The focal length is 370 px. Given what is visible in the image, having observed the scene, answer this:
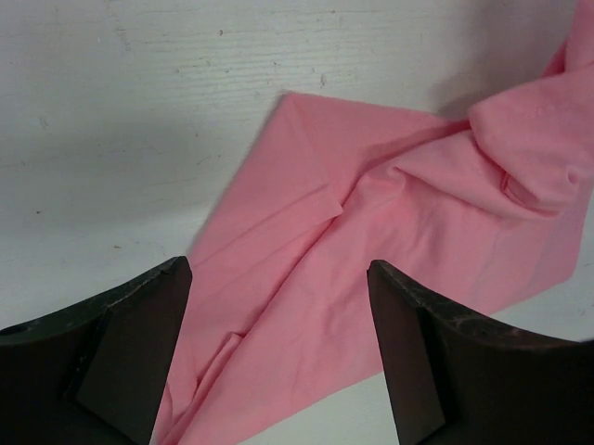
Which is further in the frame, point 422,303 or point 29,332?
point 422,303

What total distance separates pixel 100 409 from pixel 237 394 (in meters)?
0.201

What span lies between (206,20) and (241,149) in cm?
7.6

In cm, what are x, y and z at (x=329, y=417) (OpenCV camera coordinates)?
(3.4, 16.8, 31.8)

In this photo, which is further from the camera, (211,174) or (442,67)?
(442,67)

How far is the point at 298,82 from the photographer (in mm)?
232

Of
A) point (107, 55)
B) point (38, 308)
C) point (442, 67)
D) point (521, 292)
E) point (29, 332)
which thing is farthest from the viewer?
point (521, 292)

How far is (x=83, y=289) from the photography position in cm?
23.2

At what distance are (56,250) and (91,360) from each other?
173 mm

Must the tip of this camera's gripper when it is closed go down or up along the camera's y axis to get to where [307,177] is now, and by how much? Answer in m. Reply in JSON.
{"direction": "up", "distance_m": 0.050}

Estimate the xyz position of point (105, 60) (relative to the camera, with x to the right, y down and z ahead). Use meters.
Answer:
(-0.103, -0.092, 0.200)

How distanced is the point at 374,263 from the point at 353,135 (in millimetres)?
133

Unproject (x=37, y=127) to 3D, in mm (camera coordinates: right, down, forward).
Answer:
(-141, -55, 201)

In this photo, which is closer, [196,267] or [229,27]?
[229,27]

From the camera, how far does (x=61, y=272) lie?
226 mm

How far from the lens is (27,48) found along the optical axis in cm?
19.0

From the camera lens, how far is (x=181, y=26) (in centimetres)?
20.6

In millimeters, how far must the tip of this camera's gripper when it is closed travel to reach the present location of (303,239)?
112

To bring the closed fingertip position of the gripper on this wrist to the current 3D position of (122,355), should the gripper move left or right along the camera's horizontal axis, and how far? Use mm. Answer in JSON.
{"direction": "left", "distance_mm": 39}

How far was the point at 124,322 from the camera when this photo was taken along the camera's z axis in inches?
3.78

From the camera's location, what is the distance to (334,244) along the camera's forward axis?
267mm

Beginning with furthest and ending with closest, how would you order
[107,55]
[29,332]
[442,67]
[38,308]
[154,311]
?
[442,67] > [38,308] > [107,55] > [154,311] > [29,332]

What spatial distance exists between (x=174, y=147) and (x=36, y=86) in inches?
3.05

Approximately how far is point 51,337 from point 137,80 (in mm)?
178

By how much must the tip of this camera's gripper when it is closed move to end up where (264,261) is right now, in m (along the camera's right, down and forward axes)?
(-0.012, 0.009, 0.109)

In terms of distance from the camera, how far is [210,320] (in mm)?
259

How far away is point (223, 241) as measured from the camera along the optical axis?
0.246 m
